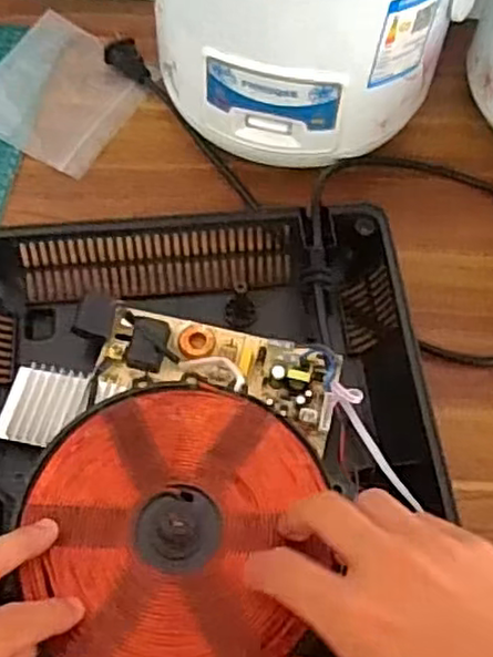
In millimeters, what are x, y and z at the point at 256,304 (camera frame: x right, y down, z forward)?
(7, -16, 489)

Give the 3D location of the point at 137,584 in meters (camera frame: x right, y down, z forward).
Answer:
(-0.051, 0.121, 0.356)

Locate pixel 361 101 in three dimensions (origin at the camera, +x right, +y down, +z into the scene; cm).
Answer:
(7.6, -15.0, 47.8)

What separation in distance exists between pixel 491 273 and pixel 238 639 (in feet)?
1.00

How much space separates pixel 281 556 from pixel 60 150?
37.3cm

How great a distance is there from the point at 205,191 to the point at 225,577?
0.29m

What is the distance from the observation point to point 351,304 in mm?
483

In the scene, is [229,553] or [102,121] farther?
[102,121]

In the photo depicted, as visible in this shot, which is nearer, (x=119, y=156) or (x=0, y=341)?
(x=0, y=341)

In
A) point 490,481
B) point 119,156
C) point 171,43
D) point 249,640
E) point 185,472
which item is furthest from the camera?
point 119,156

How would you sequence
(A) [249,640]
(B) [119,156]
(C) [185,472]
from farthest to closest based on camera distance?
(B) [119,156] > (C) [185,472] > (A) [249,640]

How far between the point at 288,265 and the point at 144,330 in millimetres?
112

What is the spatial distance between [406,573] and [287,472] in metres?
0.11

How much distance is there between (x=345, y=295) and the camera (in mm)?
487

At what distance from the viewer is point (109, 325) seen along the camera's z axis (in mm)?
456

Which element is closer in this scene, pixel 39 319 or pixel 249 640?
pixel 249 640

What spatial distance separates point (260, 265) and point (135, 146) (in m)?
0.15

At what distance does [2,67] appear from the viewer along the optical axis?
58.6cm

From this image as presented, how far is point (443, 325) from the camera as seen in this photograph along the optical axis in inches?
19.66

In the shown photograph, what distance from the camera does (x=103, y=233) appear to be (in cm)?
48.8

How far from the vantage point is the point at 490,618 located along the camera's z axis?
0.26 metres

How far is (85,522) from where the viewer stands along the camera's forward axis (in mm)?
368

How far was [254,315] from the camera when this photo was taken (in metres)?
0.48
